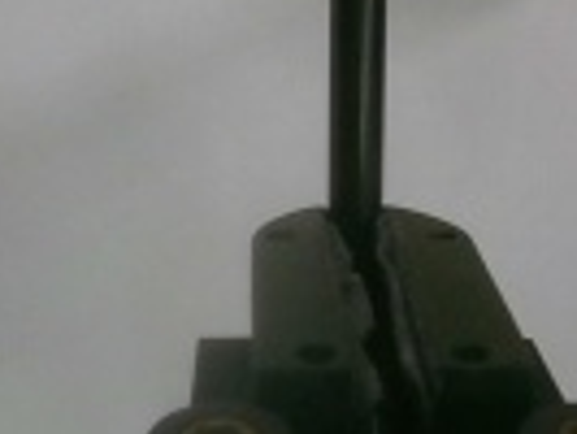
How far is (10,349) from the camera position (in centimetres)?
15.0

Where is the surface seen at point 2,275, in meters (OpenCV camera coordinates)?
(-0.047, 0.010, 0.154)

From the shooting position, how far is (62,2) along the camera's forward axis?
0.575ft

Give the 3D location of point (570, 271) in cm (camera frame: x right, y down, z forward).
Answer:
(5.5, 1.1, 18.5)

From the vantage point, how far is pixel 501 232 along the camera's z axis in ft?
0.603

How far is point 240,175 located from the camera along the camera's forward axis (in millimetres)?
172

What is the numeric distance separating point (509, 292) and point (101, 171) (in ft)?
0.260

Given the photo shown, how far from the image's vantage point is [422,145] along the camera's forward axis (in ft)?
0.610

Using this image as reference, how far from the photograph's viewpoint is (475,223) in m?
0.183

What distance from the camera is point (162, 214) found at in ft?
0.543

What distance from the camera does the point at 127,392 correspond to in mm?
153

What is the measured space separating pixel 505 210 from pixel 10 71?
3.82 inches

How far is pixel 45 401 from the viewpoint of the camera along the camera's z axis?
14.9cm

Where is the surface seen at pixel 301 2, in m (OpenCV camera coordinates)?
(0.002, -0.043, 0.190)
